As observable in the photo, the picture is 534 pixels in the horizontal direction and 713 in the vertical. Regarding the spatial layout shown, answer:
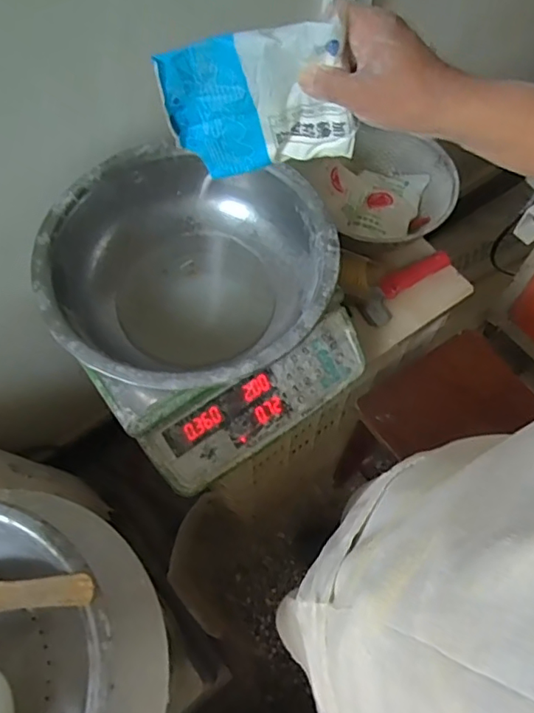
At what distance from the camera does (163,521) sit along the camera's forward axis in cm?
123.6

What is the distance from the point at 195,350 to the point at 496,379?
0.530 metres

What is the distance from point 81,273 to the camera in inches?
25.70

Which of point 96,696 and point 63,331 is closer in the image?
point 96,696

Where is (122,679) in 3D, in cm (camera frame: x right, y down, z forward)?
(-13.0, 28.9, 48.5)

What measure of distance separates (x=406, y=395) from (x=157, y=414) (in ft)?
1.434

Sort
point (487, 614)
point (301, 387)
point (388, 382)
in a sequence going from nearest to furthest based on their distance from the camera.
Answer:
point (487, 614)
point (301, 387)
point (388, 382)

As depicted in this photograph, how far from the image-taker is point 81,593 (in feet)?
1.489

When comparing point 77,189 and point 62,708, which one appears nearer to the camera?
point 62,708

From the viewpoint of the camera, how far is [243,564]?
1.188 meters

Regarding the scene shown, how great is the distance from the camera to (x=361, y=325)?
2.650 feet

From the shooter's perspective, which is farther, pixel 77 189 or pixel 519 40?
pixel 519 40

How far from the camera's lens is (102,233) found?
0.679 m

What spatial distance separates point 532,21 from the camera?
1.676 m

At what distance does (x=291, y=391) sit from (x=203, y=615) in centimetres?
63.5

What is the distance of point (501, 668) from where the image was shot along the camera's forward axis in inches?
7.76

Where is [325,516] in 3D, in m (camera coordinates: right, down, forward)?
(0.142, 0.386, 1.310)

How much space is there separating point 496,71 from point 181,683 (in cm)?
207.4

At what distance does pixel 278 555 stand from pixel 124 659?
0.776 metres

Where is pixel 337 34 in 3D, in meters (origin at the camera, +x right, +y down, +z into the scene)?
(0.048, -0.221, 0.372)

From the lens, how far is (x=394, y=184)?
90.3cm

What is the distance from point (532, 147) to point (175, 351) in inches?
17.52

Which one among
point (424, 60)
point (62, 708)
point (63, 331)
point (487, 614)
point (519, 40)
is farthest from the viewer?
point (519, 40)
